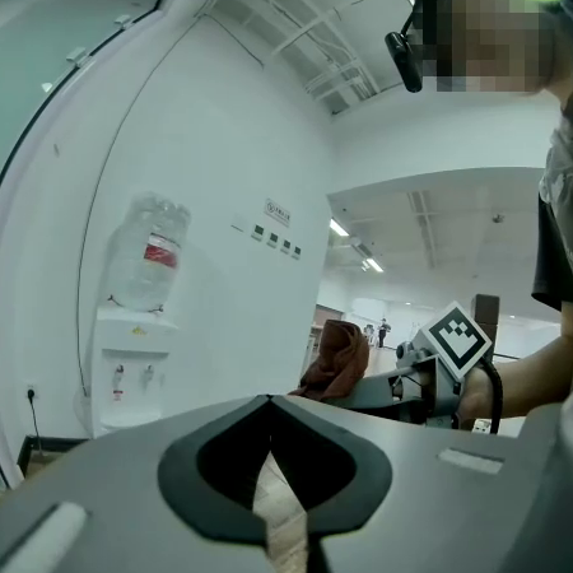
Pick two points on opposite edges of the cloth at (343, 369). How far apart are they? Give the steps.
Actual size ≈ 5.2 cm
Edge pixels: (317, 356), (361, 378)
Size in the image = √((361 − 317)² + (378 − 356)²) = 49 px
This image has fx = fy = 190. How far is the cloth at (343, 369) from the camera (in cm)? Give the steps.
Depth = focal length × actual size ÷ size in the image = 190 × 5.2 ÷ 49 = 20.2 cm
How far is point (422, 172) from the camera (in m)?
1.043
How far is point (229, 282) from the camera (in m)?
1.114
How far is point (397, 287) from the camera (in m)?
4.981
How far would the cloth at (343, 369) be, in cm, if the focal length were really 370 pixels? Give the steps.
Depth = focal length × actual size ÷ size in the image = 370 × 5.2 ÷ 49 = 39.3 cm
